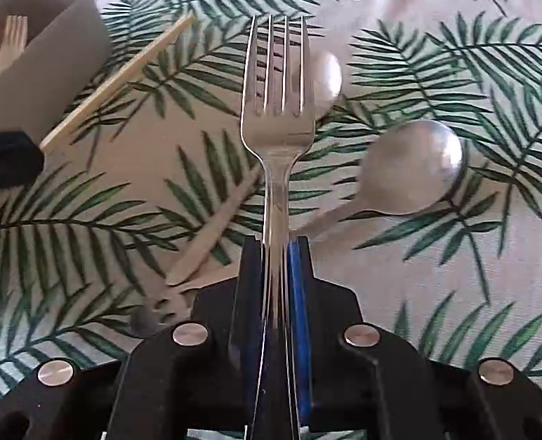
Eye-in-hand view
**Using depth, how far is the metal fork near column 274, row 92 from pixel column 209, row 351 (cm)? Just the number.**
10.5

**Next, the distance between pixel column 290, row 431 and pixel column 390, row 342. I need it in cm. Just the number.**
3.0

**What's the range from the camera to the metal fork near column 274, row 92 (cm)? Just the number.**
15.7

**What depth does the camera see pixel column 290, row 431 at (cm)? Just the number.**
8.9

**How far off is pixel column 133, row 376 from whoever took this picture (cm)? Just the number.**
7.2

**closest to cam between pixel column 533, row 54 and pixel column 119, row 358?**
pixel column 119, row 358

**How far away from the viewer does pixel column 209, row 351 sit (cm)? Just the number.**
8.4

